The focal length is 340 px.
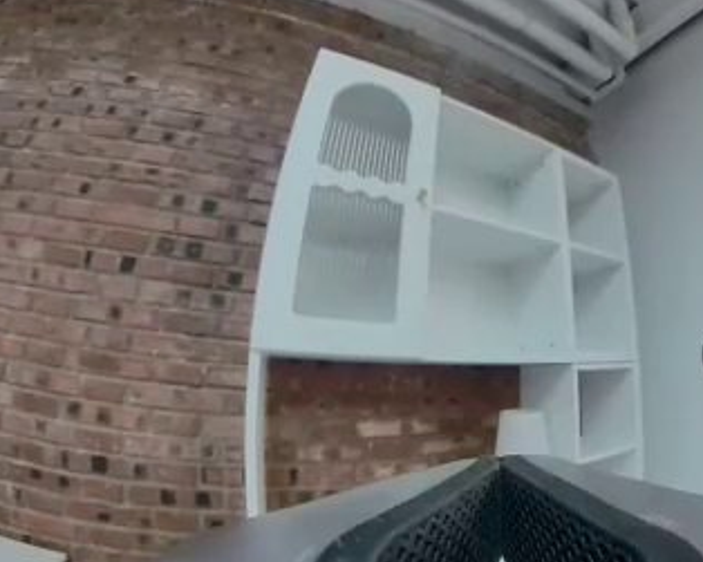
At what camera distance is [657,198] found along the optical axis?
95.3cm

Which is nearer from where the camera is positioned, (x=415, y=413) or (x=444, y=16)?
(x=415, y=413)

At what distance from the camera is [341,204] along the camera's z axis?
655mm

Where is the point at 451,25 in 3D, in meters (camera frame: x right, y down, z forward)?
(0.306, -1.013, 1.132)

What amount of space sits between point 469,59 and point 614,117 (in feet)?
2.517

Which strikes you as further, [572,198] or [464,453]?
[572,198]

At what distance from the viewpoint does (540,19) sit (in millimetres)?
1176

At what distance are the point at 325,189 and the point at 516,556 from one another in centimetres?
63.9

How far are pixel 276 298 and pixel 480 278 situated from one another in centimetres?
61.4

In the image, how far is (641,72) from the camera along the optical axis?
104.3 centimetres

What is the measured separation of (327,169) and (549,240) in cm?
56.3

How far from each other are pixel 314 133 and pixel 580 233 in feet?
3.065

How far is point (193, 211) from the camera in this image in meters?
0.921

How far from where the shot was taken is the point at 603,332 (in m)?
0.842

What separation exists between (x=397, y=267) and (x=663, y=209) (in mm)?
1150

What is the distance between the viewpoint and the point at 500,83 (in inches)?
49.62

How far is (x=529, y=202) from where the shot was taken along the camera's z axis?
92.4cm

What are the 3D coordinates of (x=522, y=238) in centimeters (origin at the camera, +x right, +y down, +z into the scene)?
(42.0, -11.3, 77.2)

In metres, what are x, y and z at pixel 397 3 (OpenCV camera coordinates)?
(0.087, -1.065, 1.127)

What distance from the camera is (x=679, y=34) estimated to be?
0.825 metres

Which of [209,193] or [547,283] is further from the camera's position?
[209,193]
